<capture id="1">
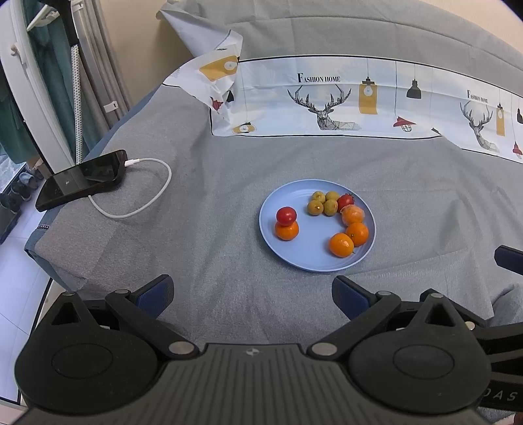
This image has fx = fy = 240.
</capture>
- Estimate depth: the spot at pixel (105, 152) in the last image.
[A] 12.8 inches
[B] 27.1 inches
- [A]
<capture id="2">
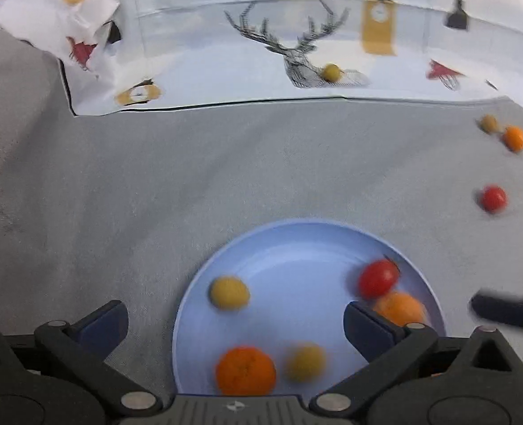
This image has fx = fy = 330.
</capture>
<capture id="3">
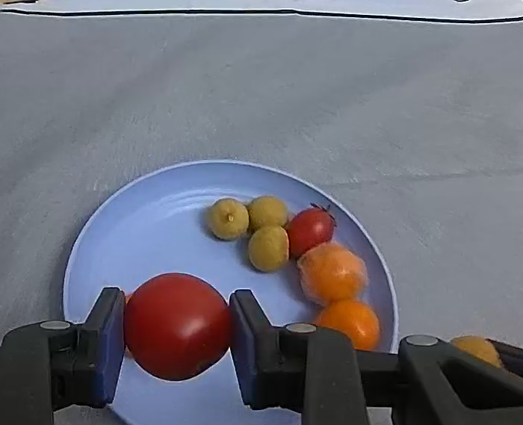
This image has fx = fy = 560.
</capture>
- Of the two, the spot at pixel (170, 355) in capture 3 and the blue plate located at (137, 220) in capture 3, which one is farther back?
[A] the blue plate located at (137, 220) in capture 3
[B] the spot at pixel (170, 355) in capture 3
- [A]
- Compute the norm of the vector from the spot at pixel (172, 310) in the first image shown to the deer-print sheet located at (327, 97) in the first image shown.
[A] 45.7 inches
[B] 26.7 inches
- [B]
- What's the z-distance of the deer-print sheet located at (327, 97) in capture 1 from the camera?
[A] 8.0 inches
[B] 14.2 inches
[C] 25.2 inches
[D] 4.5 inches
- [C]
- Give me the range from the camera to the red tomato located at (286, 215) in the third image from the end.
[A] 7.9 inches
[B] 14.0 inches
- [B]
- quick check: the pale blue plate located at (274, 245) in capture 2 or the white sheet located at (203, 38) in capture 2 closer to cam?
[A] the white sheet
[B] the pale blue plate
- [B]
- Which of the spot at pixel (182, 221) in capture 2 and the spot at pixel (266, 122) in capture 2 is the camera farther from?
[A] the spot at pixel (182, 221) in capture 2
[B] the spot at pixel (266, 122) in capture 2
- [B]
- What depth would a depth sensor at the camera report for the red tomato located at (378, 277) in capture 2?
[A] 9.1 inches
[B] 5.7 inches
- [A]
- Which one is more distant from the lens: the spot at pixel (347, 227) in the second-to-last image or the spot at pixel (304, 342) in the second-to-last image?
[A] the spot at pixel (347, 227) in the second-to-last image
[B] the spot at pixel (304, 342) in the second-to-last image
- [A]
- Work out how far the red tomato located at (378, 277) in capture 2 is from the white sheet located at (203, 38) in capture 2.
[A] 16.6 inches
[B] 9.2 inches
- [A]
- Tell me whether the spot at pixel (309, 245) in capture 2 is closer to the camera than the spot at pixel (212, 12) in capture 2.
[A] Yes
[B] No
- [A]
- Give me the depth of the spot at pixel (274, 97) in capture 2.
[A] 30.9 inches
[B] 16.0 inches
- [B]
